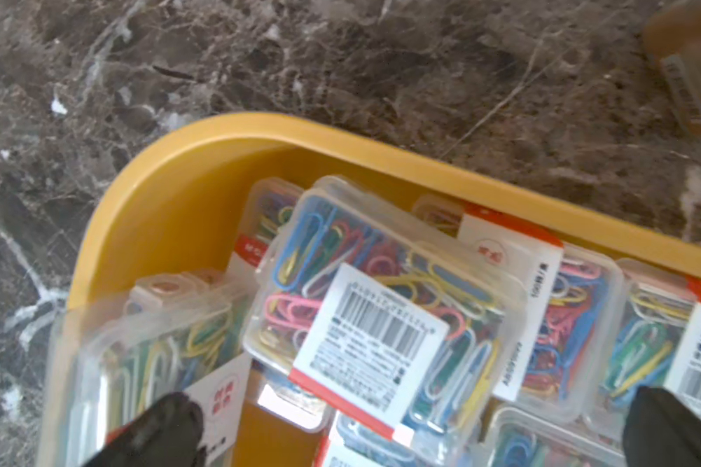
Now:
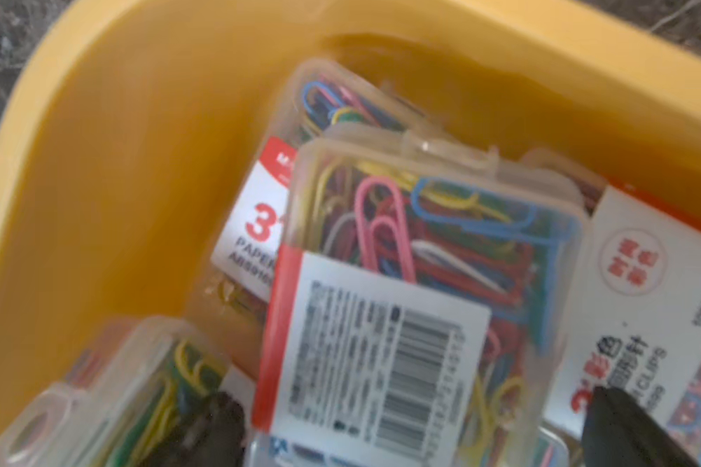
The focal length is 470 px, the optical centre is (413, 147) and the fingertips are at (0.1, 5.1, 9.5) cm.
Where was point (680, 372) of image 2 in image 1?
[529, 331]
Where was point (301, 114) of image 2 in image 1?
[260, 215]
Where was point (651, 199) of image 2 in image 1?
[493, 217]
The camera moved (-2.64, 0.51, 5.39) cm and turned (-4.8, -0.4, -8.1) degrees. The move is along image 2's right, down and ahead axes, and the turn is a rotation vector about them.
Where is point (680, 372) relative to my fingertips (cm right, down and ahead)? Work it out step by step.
In image 1: (529, 331)
Lens distortion: small
Without the rotation = (529, 331) rotated by (4.8, 0.4, 8.1) degrees = (505, 301)
Shift in x = 505 - 680 = -175 px
Pixels from centre = 505 - 413 = 92 px
Depth = (focal length * move right - pixels from centre * move ahead) / shift = (470 * (-2.64) - 92 * 5.39) / (-175) = (-1240.8 - 495.88) / (-175) = -1736.68 / (-175) = 9.9 cm
Right of the camera ≈ 5.6 cm
Down from the camera ≈ 4.4 cm
Offset = (right, down, depth) - fingertips = (5.6, 4.4, 9.9) - (0.1, 5.1, 9.5) = (5.5, -0.7, 0.4) cm
Between the fingers? no
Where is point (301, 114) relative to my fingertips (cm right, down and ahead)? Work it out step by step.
In image 1: (260, 215)
Lens distortion: small
Without the rotation = (260, 215) rotated by (4.8, 0.4, 8.1) degrees = (259, 153)
Shift in x = 259 - 301 = -42 px
Pixels from centre = 259 - 413 = -154 px
Depth = (focal length * move right - pixels from centre * move ahead) / shift = (470 * (-2.64) - (-154) * 5.39) / (-42) = (-1240.8 - (-830.06)) / (-42) = -410.74 / (-42) = 9.8 cm
Right of the camera = (x - centre x) * depth / focal length = (301 - 413) * 9.8 / 470 = -2.3 cm
Down from the camera = (y - centre y) * depth / focal length = (114 - 147) * 9.8 / 470 = -0.7 cm
Offset = (right, down, depth) - fingertips = (-2.3, -0.7, 9.8) - (0.1, 5.1, 9.5) = (-2.4, -5.8, 0.3) cm
Between the fingers? no
